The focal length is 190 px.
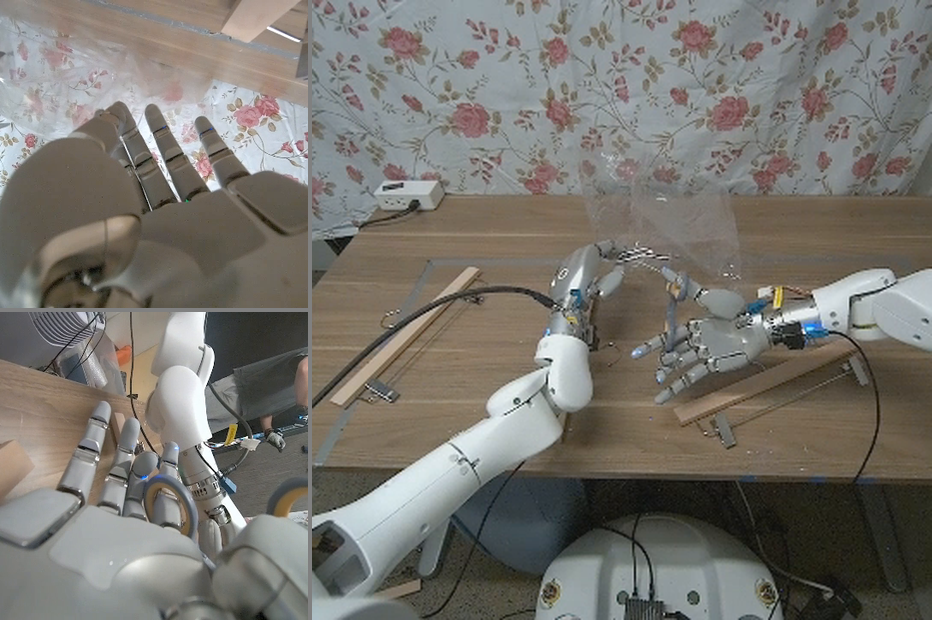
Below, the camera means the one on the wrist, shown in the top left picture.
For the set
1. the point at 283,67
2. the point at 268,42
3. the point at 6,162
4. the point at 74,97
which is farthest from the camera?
the point at 6,162

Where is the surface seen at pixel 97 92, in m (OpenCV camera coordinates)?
(-0.167, -0.166, 0.556)

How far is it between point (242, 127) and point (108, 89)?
38.1 cm

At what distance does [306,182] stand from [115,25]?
1.846 feet

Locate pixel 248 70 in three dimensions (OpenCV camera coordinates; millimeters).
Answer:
(162, -133, 348)

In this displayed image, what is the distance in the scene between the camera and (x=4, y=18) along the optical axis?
1.830ft

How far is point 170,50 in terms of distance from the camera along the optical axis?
375 mm

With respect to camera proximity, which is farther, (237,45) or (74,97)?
(74,97)

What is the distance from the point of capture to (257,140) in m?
0.524

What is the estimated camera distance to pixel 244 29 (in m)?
0.160

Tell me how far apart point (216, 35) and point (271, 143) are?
37.2 centimetres

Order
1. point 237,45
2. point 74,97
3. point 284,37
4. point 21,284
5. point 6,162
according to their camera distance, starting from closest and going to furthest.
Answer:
point 21,284 → point 284,37 → point 237,45 → point 74,97 → point 6,162

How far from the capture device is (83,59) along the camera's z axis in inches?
21.00

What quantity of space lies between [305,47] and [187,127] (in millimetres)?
409

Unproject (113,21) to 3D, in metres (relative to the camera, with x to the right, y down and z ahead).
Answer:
(-0.067, -0.198, 0.310)

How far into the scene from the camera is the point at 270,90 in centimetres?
44.3

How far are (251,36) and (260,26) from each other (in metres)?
0.018

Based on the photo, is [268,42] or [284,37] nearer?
[284,37]

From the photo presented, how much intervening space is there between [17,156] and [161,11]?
72.2 centimetres

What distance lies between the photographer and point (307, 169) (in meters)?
0.513

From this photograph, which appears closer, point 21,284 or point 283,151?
point 21,284

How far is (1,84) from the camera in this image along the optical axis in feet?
1.980

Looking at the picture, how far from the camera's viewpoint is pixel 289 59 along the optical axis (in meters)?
0.251
